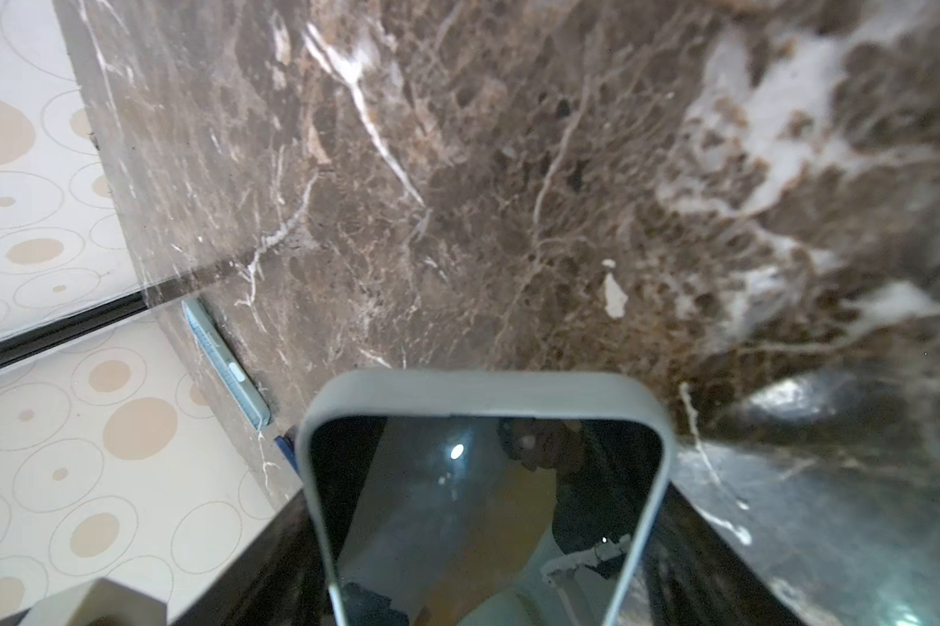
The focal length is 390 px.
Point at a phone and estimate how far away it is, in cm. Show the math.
Pixel: (564, 445)
Edges: (305, 498), (661, 498)
Span in pixels = 661 - 305 = 356 px
True span ≈ 7.3 cm
Distance = focal length × true span / span in pixels = 390 × 7.3 / 356 = 8.0 cm
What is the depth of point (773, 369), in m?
0.08
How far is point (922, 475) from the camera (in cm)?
7.1
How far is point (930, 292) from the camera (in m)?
0.06
